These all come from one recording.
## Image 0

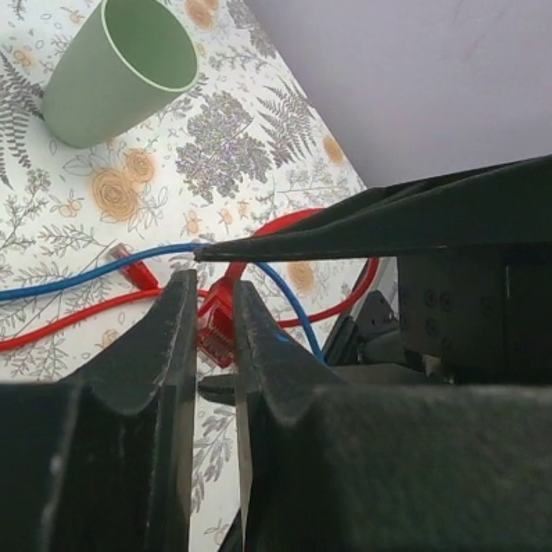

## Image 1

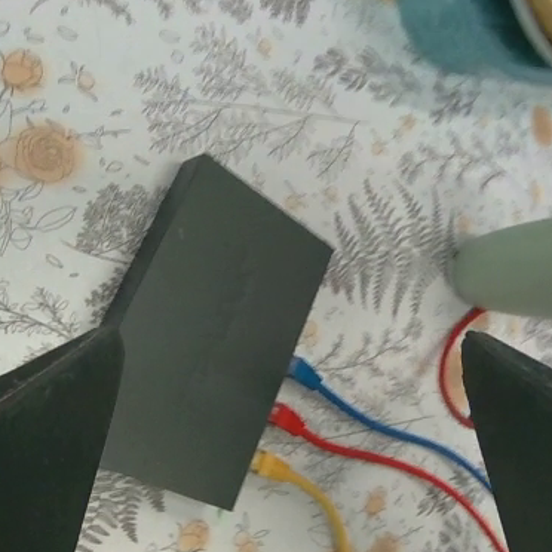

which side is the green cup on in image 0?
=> Left.
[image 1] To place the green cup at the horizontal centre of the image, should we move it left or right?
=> Left.
